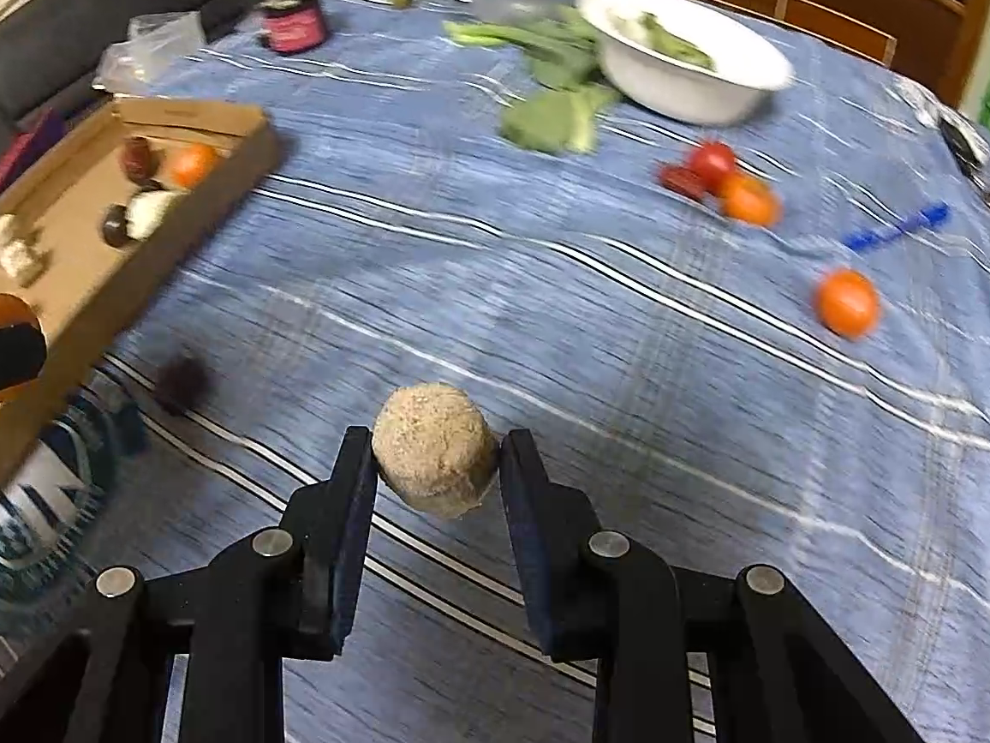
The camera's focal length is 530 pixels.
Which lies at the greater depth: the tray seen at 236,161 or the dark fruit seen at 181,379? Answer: the tray
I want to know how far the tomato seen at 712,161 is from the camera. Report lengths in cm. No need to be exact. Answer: approximately 25 cm
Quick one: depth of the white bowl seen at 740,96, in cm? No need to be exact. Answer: approximately 26 cm
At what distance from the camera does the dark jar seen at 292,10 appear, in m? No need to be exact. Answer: approximately 0.41 m
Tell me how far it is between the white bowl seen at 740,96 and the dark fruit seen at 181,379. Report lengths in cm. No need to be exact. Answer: approximately 34 cm
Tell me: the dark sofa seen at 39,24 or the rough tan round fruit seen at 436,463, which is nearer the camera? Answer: the rough tan round fruit
